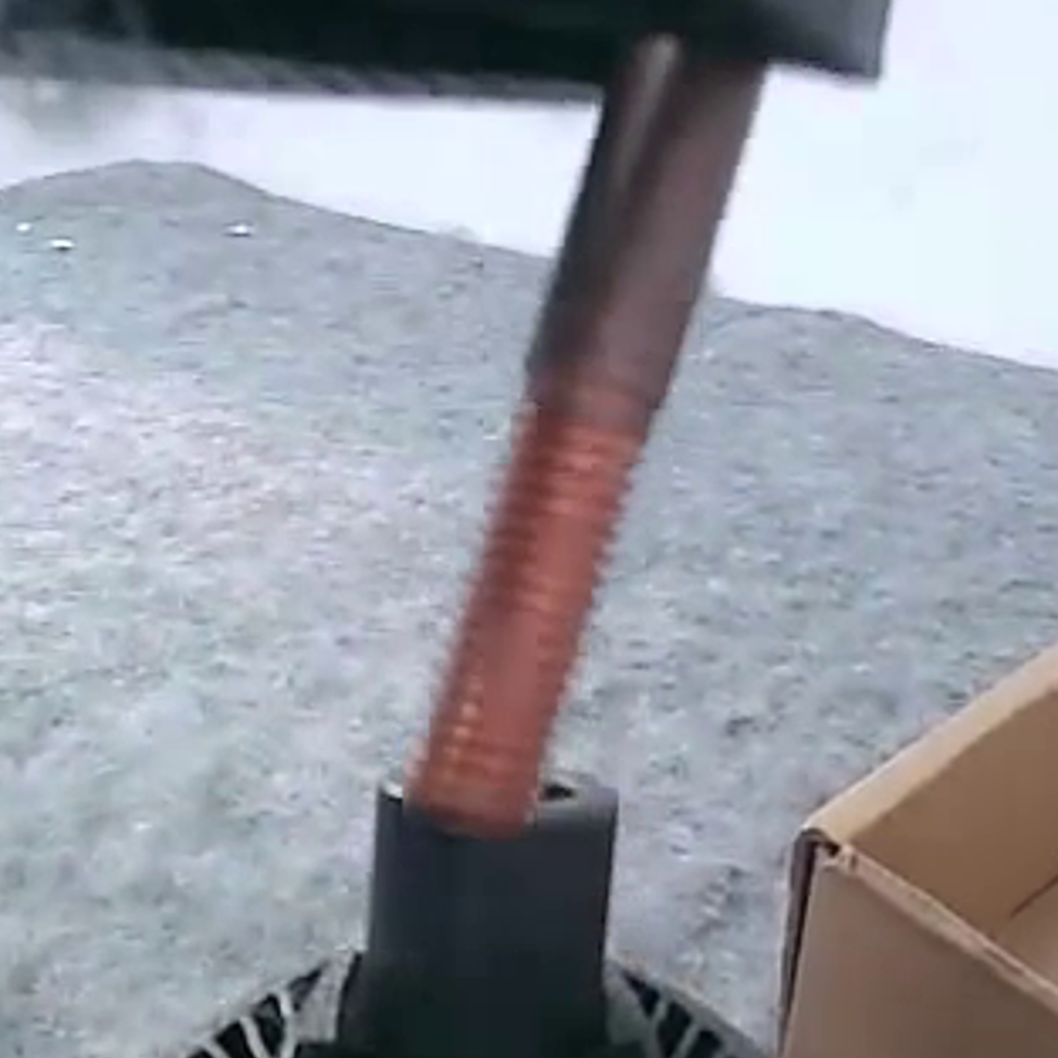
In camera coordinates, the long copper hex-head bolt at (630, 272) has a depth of 9.1cm.
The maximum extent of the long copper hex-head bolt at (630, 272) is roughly 5.2cm.
